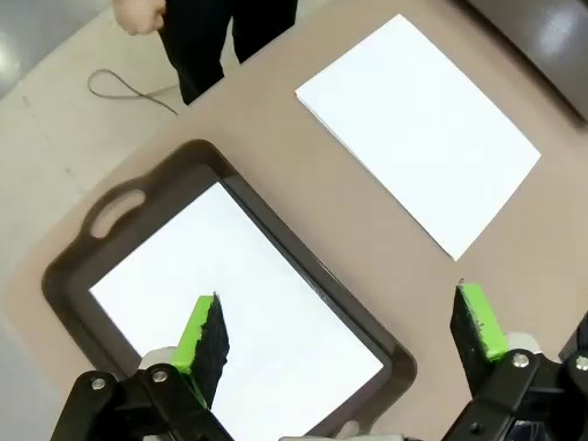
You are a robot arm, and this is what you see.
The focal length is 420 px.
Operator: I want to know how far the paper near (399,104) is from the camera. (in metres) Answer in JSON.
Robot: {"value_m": 0.553}
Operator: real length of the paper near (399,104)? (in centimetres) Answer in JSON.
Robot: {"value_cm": 29.9}
